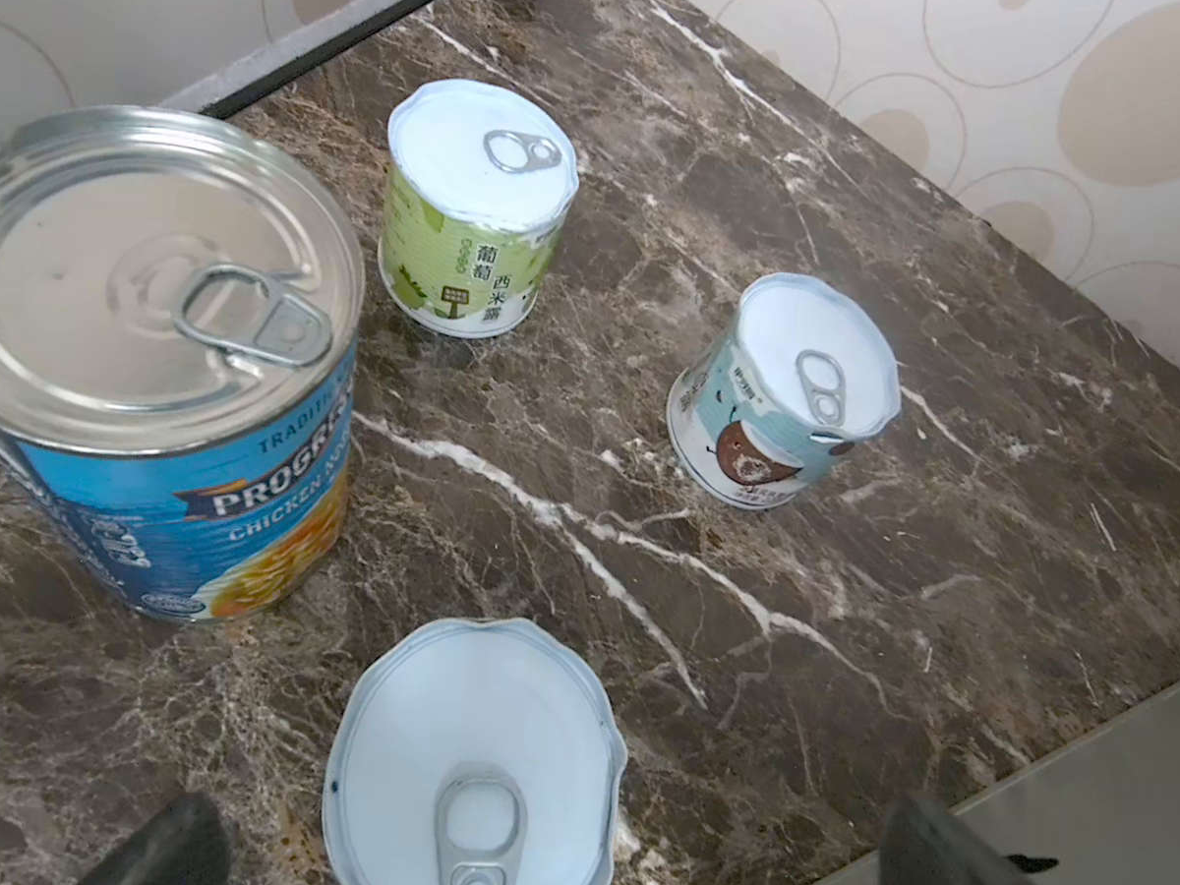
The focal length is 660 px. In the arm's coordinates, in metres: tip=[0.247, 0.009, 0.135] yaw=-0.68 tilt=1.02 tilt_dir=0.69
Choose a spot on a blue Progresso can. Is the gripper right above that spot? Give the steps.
Blue Progresso can: at (144, 331)
Spot straight below the gripper: (444, 855)
Gap right in the picture: about -0.076 m
Gap up in the picture: about 0.086 m
Picture right, in the arm's axes = (cos(yaw), sin(yaw)) = (cos(-0.68), sin(-0.68)) = (0.778, -0.629)
Picture up, in the arm's axes = (-sin(yaw), cos(yaw)) = (0.629, 0.778)
Move = gap right * picture right + gap up * picture up = -0.076 * (0.778, -0.629) + 0.086 * (0.629, 0.778) = (-0.005, 0.115) m
Goal = tip + move = (0.247, 0.009) + (-0.005, 0.115) = (0.242, 0.124) m
Distance to move = sqrt((-0.005)^2 + 0.115^2) = 0.115 m
Lined up (within 0.02 m)? 0.115 >= 0.02, so no
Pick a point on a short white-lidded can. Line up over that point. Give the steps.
Short white-lidded can: at (475, 806)
Spot straight below the gripper: (444, 855)
Gap right in the picture: about 0.007 m
Gap up in the picture: about 0.010 m
Picture right, in the arm's axes = (cos(yaw), sin(yaw)) = (cos(-0.68), sin(-0.68)) = (0.778, -0.629)
Picture up, in the arm's axes = (-sin(yaw), cos(yaw)) = (0.629, 0.778)
Move = gap right * picture right + gap up * picture up = 0.007 * (0.778, -0.629) + 0.010 * (0.629, 0.778) = (0.012, 0.003) m
Goal = tip + move = (0.247, 0.009) + (0.012, 0.003) = (0.259, 0.012) m
Distance to move = sqrt(0.012^2 + 0.003^2) = 0.012 m
Lined up to begin with (within 0.02 m)? 0.012 < 0.02, so yes
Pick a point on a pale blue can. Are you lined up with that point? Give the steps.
Pale blue can: at (783, 393)
Spot straight below the gripper: (444, 855)
Gap right in the picture: about 0.118 m
Gap up in the picture: about 0.142 m
Picture right, in the arm's axes = (cos(yaw), sin(yaw)) = (cos(-0.68), sin(-0.68)) = (0.778, -0.629)
Picture up, in the arm's axes = (-sin(yaw), cos(yaw)) = (0.629, 0.778)
Move = gap right * picture right + gap up * picture up = 0.118 * (0.778, -0.629) + 0.142 * (0.629, 0.778) = (0.181, 0.036) m
Goal = tip + move = (0.247, 0.009) + (0.181, 0.036) = (0.428, 0.045) m
Distance to move = sqrt(0.181^2 + 0.036^2) = 0.185 m
Lined up (within 0.02 m)? 0.185 >= 0.02, so no
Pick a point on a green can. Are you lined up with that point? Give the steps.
Green can: at (480, 208)
Spot straight below the gripper: (444, 855)
Gap right in the picture: about -0.001 m
Gap up in the picture: about 0.193 m
Picture right, in the arm's axes = (cos(yaw), sin(yaw)) = (cos(-0.68), sin(-0.68)) = (0.778, -0.629)
Picture up, in the arm's axes = (-sin(yaw), cos(yaw)) = (0.629, 0.778)
Move = gap right * picture right + gap up * picture up = -0.001 * (0.778, -0.629) + 0.193 * (0.629, 0.778) = (0.121, 0.151) m
Goal = tip + move = (0.247, 0.009) + (0.121, 0.151) = (0.368, 0.160) m
Distance to move = sqrt(0.121^2 + 0.151^2) = 0.193 m
Lined up (within 0.02 m)? 0.193 >= 0.02, so no
